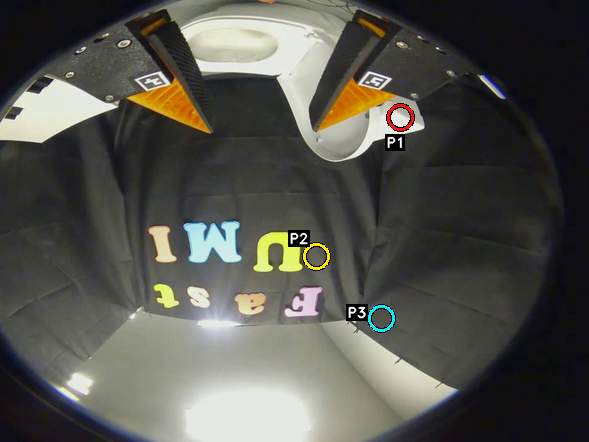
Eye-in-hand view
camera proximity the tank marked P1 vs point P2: tank marked P1
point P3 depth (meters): 1.25
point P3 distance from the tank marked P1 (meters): 1.49
